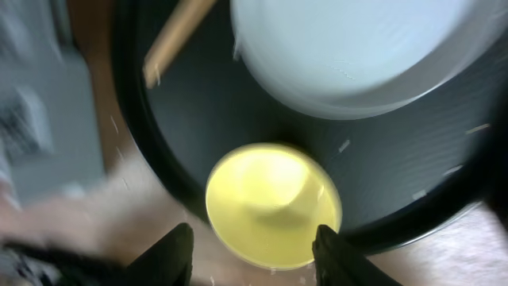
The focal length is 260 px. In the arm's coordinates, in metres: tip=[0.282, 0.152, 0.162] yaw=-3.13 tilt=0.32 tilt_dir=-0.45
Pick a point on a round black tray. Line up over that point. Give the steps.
Round black tray: pixel (209, 114)
Spot straight below the gripper: (302, 132)
Offset right in the image ≈ -0.098 m
Offset up in the image ≈ 0.012 m
Image right, in the arm's axes = (cos(yaw), sin(yaw)) = (cos(-3.13), sin(-3.13)) = (-1.000, -0.012)
Image up, in the arm's axes = (-sin(yaw), cos(yaw)) = (0.012, -1.000)
Move = offset right * image right + offset up * image up = -0.098 * (-1.000, -0.012) + 0.012 * (0.012, -1.000) = (0.098, -0.011) m
Target = tip + move = (0.282, 0.152) + (0.098, -0.011) = (0.380, 0.141) m
Length of the move = sqrt(0.098^2 + (-0.011)^2) = 0.099 m
Lined up to begin with (within 0.02 m)? 0.099 >= 0.02, so no
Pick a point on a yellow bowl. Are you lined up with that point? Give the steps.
Yellow bowl: pixel (272, 195)
Spot straight below the gripper: (302, 132)
Offset right in the image ≈ -0.027 m
Offset up in the image ≈ -0.071 m
Image right, in the arm's axes = (cos(yaw), sin(yaw)) = (cos(-3.13), sin(-3.13)) = (-1.000, -0.012)
Image up, in the arm's axes = (-sin(yaw), cos(yaw)) = (0.012, -1.000)
Move = offset right * image right + offset up * image up = -0.027 * (-1.000, -0.012) + (-0.071) * (0.012, -1.000) = (0.026, 0.071) m
Target = tip + move = (0.282, 0.152) + (0.026, 0.071) = (0.308, 0.223) m
Length of the move = sqrt(0.026^2 + 0.071^2) = 0.076 m
Lined up (within 0.02 m)? 0.076 >= 0.02, so no
